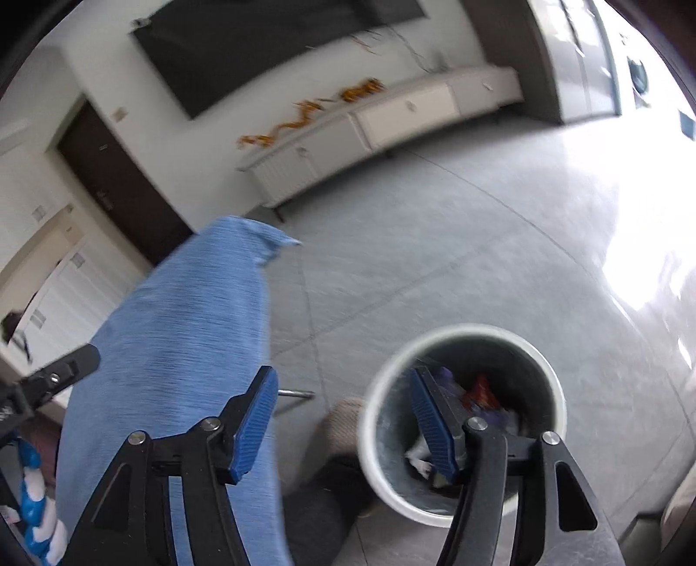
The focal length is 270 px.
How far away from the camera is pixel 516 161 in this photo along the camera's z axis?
3.056 ft

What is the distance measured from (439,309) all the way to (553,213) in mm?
579

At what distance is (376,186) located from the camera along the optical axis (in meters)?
1.255

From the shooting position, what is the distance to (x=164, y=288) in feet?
1.150

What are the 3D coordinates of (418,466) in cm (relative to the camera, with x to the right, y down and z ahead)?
(11.4, 25.0, 34.5)

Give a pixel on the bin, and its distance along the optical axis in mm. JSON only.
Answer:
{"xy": [379, 440], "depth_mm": 316}

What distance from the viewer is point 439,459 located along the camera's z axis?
0.070m

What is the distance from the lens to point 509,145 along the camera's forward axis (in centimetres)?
103.3

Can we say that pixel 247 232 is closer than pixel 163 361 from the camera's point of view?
No

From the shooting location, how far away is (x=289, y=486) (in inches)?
21.47

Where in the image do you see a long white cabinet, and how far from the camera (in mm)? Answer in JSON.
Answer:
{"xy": [392, 118], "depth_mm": 1160}

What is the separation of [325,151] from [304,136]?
0.139 metres

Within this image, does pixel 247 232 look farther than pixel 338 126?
No

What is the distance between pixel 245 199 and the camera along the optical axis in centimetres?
156.7

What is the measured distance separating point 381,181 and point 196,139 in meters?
1.133

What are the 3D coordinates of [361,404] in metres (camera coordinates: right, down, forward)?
(0.039, 0.231, 0.582)

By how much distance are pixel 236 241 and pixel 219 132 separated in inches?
54.06

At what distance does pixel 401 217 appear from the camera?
3.308ft

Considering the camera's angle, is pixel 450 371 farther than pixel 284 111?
No
